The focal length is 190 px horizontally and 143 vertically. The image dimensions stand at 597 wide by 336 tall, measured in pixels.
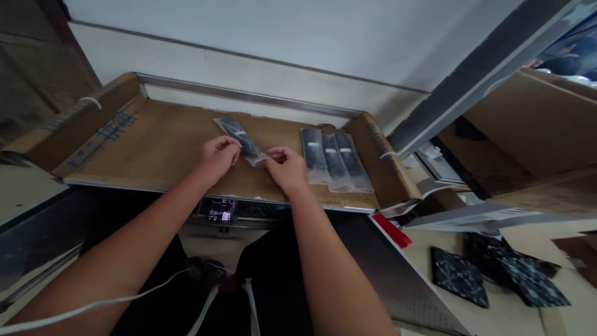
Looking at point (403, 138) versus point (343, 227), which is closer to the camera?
point (403, 138)

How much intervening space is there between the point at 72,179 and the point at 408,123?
2.235 ft

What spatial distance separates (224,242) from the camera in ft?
2.75

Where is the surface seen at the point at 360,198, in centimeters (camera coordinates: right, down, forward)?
(12.5, 8.2, 45.5)

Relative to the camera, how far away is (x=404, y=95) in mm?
542

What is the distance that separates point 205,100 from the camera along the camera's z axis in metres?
0.48

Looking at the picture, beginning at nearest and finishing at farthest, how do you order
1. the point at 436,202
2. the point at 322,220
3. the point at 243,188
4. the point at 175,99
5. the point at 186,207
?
1. the point at 186,207
2. the point at 322,220
3. the point at 243,188
4. the point at 175,99
5. the point at 436,202

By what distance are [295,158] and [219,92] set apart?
0.33 meters

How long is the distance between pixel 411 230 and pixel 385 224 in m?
0.67

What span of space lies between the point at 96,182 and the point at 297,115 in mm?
520

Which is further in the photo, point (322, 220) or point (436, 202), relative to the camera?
point (436, 202)

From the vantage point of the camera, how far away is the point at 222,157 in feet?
1.05

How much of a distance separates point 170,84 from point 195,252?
844 millimetres

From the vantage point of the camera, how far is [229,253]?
86.1 centimetres

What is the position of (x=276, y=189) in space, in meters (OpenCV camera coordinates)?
(-0.048, 0.054, 0.400)

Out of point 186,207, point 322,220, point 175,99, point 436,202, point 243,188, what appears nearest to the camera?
point 186,207

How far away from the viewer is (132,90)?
374 millimetres

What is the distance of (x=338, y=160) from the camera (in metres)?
0.50

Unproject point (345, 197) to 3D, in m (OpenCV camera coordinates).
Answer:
(0.094, 0.078, 0.446)

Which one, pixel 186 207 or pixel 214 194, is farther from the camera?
pixel 214 194

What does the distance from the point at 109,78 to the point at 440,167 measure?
2.903ft

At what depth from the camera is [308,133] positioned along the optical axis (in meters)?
0.54

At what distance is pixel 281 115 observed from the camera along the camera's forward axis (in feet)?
1.87
